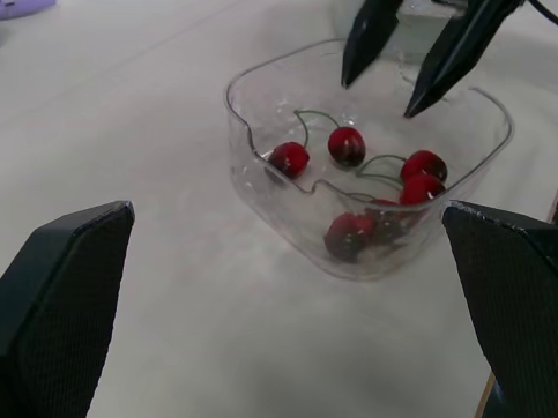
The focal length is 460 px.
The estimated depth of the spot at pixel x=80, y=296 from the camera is 0.070 metres.
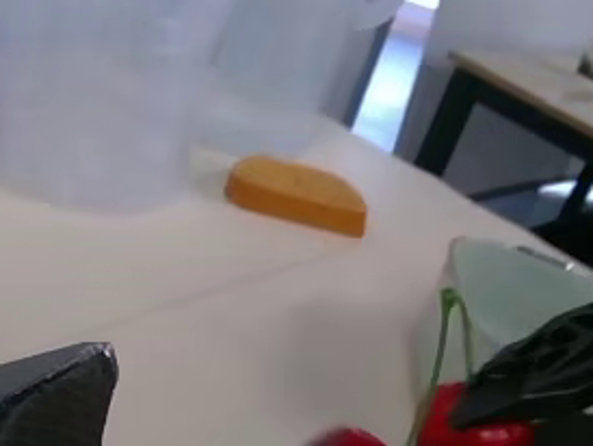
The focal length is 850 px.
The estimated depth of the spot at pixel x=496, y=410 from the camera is 0.202 metres.
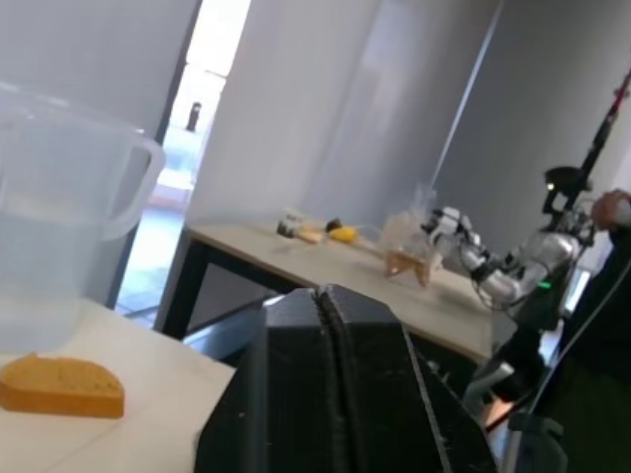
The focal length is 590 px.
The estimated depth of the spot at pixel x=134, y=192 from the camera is 0.701 metres.
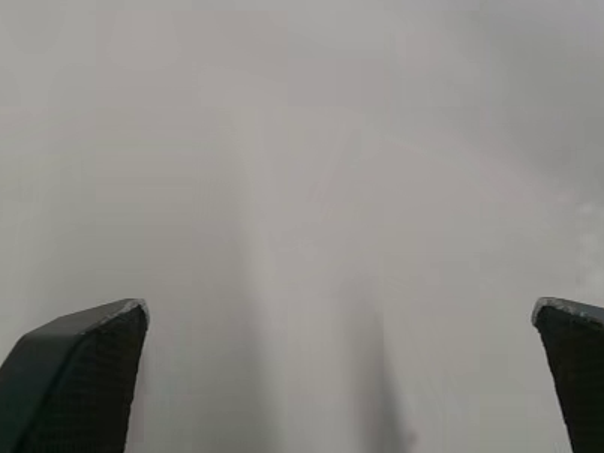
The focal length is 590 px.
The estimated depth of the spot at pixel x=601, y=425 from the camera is 0.079 metres.
